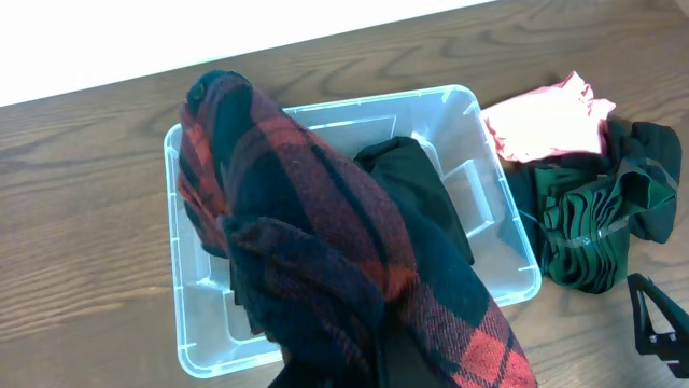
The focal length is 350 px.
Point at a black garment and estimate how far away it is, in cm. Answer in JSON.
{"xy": [395, 162], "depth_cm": 49.6}
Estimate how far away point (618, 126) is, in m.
0.553
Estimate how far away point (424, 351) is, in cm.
6.6
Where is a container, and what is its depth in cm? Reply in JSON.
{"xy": [432, 114], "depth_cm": 50.0}
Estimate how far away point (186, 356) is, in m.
0.329
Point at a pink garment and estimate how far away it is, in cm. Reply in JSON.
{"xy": [544, 124], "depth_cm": 56.5}
